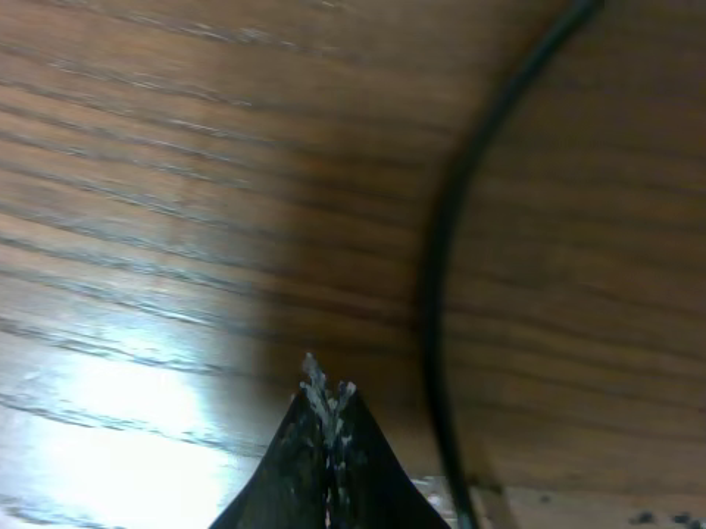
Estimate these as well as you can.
<question>Camera distance of the spot at pixel <361, 331>? Answer in cm. Roughly is fine. Return JSON.</question>
<answer>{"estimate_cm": 10}</answer>
<question>Q: distance between the spot at pixel <131, 56> and the spot at pixel <105, 206>? Answer in cm. Roughly is fine. Return JSON.</question>
<answer>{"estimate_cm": 3}</answer>
<question>Give the depth of the spot at pixel <44, 324> relative to the camera. Answer in cm. Roughly is fine. Return JSON.</question>
<answer>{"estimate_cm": 10}</answer>
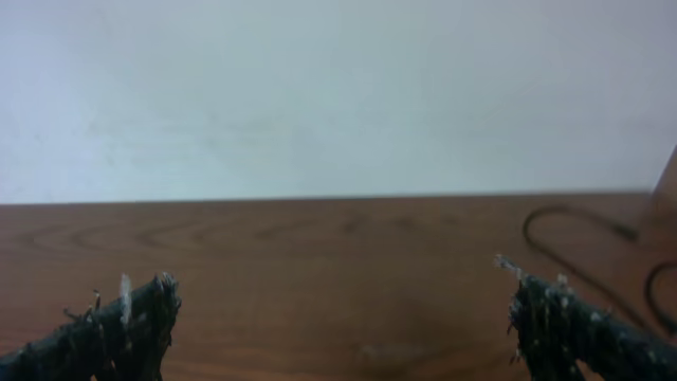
<question>Camera distance of the spot at pixel <376, 313>? Answer in cm. Roughly is fine. Return JSON.</question>
<answer>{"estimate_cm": 41}</answer>
<question>Q: distance between the spot at pixel <369, 134> and the spot at pixel <463, 29>? Answer in cm. Roughly is fine. Return JSON.</question>
<answer>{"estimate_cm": 21}</answer>
<question>Give the depth of the spot at pixel <146, 95> relative to the camera. Answer in cm. Roughly is fine. Return JSON.</question>
<answer>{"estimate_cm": 54}</answer>
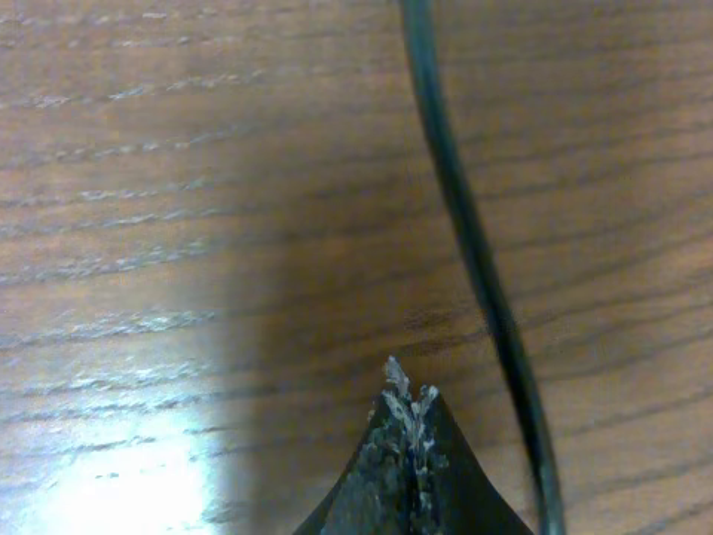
<question>Camera distance of the spot at pixel <308, 401>? Answer in cm. Roughly is fine. Return JSON.</question>
<answer>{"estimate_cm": 10}</answer>
<question>Q: distance between the spot at pixel <428, 357> and the spot at pixel <484, 274>? Answer in cm. Roughly is fine. Return JSON.</question>
<answer>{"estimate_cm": 2}</answer>
<question>Give the depth of the spot at pixel <178, 397> relative to the camera. Answer in cm. Roughly is fine. Return JSON.</question>
<answer>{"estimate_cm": 10}</answer>
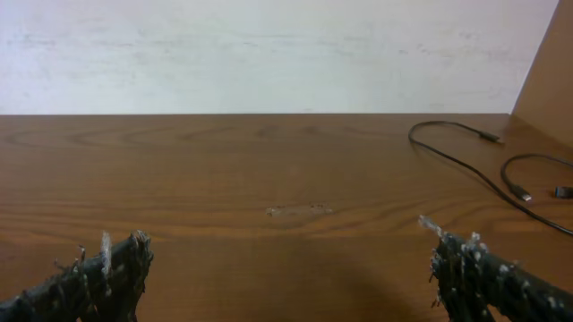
<question>Camera distance of the spot at pixel <225, 166>? Answer in cm. Roughly is fine. Return JSON.</question>
<answer>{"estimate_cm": 44}</answer>
<question>Q: distance between the spot at pixel <316, 296> and the spot at pixel <401, 258>? Answer in cm. Roughly is fine. Return JSON.</question>
<answer>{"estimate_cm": 10}</answer>
<question>Give the depth of the spot at pixel <401, 258> relative to the camera. Answer in cm. Roughly is fine. Return JSON.</question>
<answer>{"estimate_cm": 30}</answer>
